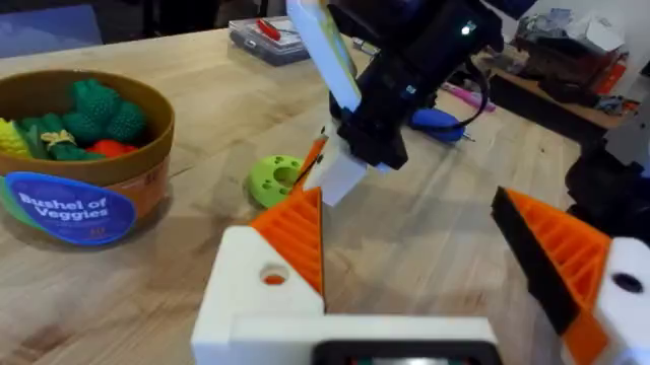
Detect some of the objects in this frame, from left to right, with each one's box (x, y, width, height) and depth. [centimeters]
brown veggie bucket: [0, 70, 175, 175]; 26.8 cm
green toy broccoli: [63, 79, 82, 67]; 31.0 cm
red toy vegetable: [86, 140, 51, 18]; 30.9 cm
clear plastic case: [229, 16, 80, 50]; 72.5 cm
green plastic ring: [248, 155, 55, 53]; 41.2 cm
red tool: [256, 18, 25, 24]; 73.2 cm
blue screwdriver: [408, 108, 67, 36]; 64.1 cm
pink pen: [442, 83, 54, 30]; 85.1 cm
red tool: [596, 53, 33, 42]; 186.0 cm

